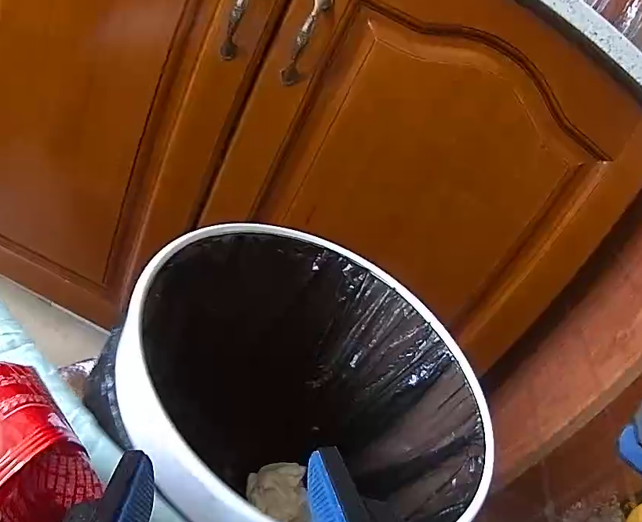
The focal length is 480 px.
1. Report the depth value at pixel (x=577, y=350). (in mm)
That's 590 millimetres.
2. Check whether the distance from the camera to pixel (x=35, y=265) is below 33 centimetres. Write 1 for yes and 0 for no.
0
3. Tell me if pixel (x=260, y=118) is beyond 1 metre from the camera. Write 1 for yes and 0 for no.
0
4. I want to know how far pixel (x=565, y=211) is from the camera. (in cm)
52.2 centimetres, roughly.
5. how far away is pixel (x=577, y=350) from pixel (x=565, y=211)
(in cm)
Just about 19.6 centimetres.
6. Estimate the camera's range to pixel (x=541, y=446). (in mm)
556 millimetres from the camera.
